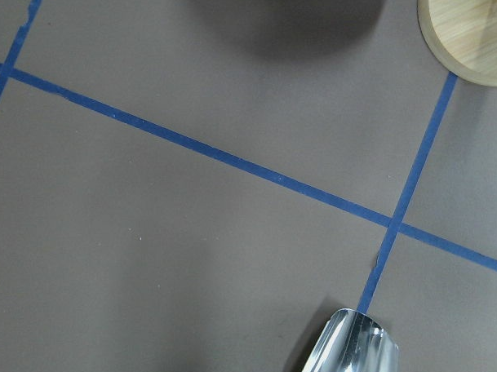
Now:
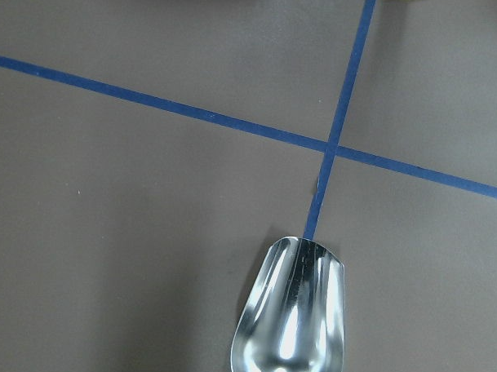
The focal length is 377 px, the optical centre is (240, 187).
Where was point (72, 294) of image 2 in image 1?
[121, 339]
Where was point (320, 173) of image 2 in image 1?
[381, 248]
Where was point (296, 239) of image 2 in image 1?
[353, 312]
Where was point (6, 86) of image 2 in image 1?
[82, 125]
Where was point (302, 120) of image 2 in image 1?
[369, 193]
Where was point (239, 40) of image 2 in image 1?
[316, 106]
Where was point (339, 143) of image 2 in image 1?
[404, 221]
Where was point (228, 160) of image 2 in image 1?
[292, 224]
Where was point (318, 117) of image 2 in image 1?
[385, 191]
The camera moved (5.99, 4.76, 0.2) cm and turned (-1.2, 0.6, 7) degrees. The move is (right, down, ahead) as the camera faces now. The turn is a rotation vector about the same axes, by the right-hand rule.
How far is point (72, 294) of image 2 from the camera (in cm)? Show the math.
In image 1: (121, 339)
Lens distortion: small
Without the rotation = (121, 339) rotated by (1.2, -0.6, -7) degrees = (137, 344)
Shift in x = 137 − 72 = 65 px
Pixels from centre = 137 − 240 = -103 px
Depth = (focal length × move right − pixels from centre × move ahead) ÷ shift = (377 × 5.99 − (-103) × 0.2) ÷ 65 = (2258.23 − (-20.6)) ÷ 65 = 2278.83 ÷ 65 = 35.1 cm
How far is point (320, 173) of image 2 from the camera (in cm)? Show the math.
In image 1: (381, 248)
Lens distortion: small
Without the rotation = (381, 248) rotated by (1.2, -0.6, -7) degrees = (382, 222)
Shift in x = 382 − 320 = 62 px
Pixels from centre = 382 − 240 = 142 px
Depth = (focal length × move right − pixels from centre × move ahead) ÷ shift = (377 × 5.99 − 142 × 0.2) ÷ 62 = (2258.23 − 28.4) ÷ 62 = 2229.83 ÷ 62 = 36.0 cm
